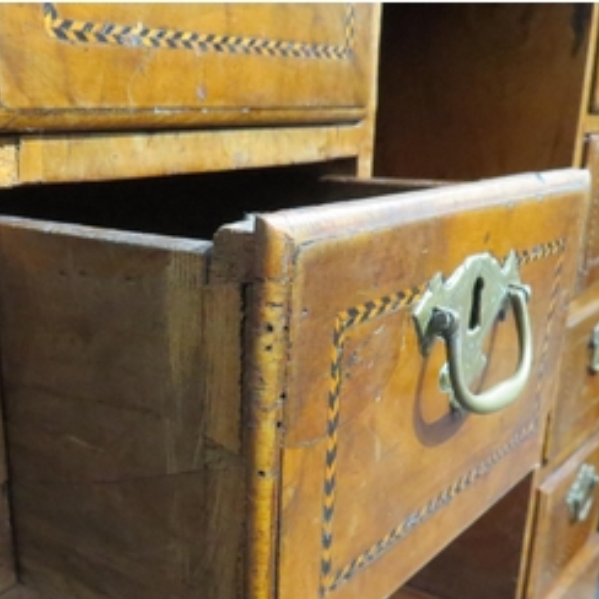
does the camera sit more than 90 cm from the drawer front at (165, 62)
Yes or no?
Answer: No
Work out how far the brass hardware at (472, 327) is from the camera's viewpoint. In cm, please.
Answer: 64.3 cm
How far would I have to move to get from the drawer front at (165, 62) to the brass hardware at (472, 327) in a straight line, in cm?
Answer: 19.0 cm
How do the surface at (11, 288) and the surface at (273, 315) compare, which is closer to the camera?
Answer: The surface at (273, 315)
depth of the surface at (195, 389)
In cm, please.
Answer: 55.5 cm
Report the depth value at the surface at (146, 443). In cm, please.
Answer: 58.5 cm
